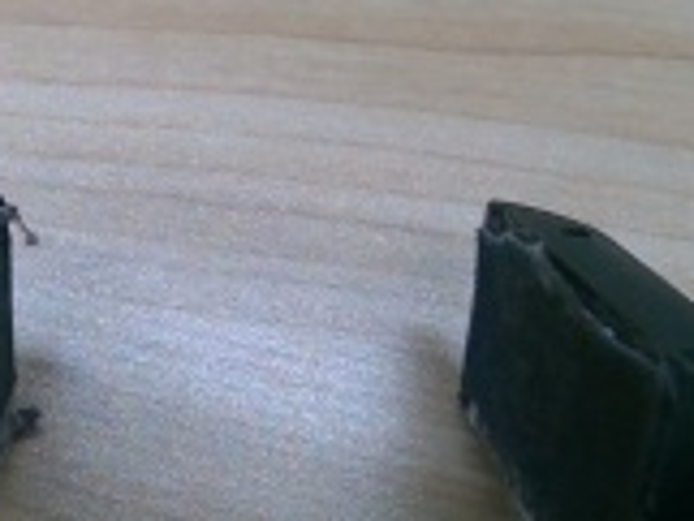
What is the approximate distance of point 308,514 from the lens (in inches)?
4.12

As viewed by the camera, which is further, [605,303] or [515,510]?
[515,510]

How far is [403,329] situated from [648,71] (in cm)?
5.7

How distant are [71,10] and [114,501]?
0.234ft

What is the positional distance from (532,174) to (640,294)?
0.054 metres

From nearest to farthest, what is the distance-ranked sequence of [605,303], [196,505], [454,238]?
1. [605,303]
2. [196,505]
3. [454,238]

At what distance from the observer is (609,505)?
0.250ft

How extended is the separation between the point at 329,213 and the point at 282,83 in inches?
0.84

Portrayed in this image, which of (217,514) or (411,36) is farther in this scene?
(411,36)

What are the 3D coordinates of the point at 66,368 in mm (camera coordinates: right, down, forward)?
(-33, 13, 106)

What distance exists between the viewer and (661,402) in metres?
0.070

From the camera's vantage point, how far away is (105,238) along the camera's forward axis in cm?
11.5

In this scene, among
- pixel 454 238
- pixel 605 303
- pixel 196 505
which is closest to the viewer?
pixel 605 303

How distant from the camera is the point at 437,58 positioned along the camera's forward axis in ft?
0.453

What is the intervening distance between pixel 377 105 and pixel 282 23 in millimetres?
19

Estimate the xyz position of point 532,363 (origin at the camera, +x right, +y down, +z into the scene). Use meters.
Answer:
(0.016, 0.009, 0.087)

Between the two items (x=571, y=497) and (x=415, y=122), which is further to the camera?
(x=415, y=122)

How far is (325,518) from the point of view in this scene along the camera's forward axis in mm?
105

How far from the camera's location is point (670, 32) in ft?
0.483

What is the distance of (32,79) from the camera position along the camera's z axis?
124 millimetres

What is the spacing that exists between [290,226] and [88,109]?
0.105 ft

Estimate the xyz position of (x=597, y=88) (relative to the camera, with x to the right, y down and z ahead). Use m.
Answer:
(0.034, -0.024, 0.140)

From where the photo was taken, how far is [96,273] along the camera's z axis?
11.3 centimetres
